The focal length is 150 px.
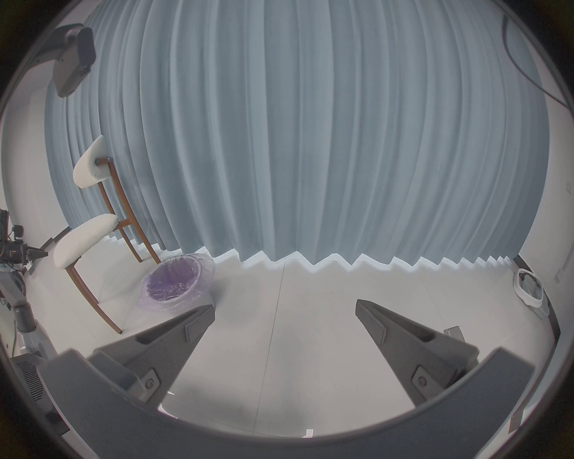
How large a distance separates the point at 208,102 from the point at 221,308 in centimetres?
91.4

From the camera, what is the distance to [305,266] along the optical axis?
82.1 centimetres

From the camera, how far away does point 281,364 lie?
16.86 inches

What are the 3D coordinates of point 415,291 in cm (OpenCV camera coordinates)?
(65.4, 30.6, 60.4)

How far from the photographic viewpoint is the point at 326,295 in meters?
0.663

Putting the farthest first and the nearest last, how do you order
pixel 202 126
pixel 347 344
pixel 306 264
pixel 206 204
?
pixel 306 264 > pixel 206 204 > pixel 202 126 > pixel 347 344

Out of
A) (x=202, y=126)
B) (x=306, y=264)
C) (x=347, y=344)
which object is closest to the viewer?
(x=347, y=344)

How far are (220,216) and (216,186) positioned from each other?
165 millimetres

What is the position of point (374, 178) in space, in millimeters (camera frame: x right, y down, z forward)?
(348, -206, 536)

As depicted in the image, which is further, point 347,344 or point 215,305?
point 215,305

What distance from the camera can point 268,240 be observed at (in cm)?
78.3

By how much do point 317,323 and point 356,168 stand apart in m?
0.655

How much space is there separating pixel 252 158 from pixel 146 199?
2.240ft

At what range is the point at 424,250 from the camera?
685mm

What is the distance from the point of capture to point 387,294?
2.042 feet

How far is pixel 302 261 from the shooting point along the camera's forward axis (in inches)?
33.60

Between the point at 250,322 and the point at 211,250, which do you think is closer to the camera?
the point at 250,322

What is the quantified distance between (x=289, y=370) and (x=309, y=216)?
618 millimetres

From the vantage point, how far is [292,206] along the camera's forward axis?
723mm

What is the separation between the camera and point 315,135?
510 millimetres

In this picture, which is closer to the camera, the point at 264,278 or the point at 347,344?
the point at 347,344

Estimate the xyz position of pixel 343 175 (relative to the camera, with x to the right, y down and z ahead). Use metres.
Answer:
(0.248, -0.236, 0.613)

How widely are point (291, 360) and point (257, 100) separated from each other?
0.917m
